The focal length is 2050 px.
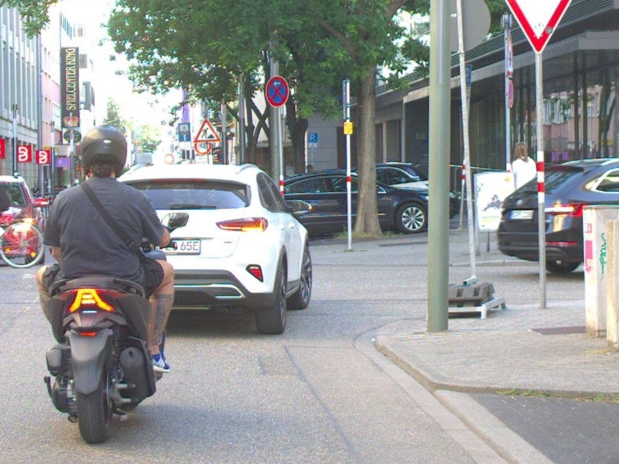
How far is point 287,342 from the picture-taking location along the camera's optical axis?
17.5 m

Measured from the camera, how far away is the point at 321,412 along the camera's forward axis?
12605 millimetres

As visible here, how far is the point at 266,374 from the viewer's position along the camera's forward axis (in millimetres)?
14883

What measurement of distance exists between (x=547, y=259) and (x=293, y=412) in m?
13.1

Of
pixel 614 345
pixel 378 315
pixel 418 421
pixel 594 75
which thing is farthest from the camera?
pixel 594 75

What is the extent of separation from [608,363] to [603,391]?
1.78m

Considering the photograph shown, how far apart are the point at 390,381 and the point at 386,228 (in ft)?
83.6

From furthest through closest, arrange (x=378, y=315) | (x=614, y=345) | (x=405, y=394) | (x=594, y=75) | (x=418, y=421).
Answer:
(x=594, y=75)
(x=378, y=315)
(x=614, y=345)
(x=405, y=394)
(x=418, y=421)

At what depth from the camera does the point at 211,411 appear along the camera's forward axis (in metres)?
12.7

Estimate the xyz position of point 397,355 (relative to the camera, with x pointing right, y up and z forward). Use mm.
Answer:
(715, -997, 16705)

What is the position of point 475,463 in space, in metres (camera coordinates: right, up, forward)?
(0.86, -1.19, 10.72)

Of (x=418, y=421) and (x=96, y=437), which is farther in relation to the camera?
(x=418, y=421)

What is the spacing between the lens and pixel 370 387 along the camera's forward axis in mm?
14199

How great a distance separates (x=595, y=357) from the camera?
49.6ft

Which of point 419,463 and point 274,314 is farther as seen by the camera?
point 274,314

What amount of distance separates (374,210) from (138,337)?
29213 millimetres

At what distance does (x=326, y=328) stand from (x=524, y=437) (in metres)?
7.38

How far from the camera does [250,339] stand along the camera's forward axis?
1779cm

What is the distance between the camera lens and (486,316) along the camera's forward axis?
19.3 meters

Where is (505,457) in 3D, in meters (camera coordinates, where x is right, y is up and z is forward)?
(1.04, -1.19, 10.95)

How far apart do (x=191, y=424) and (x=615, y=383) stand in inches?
120

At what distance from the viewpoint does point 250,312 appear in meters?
17.7

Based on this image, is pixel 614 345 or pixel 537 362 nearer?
pixel 537 362
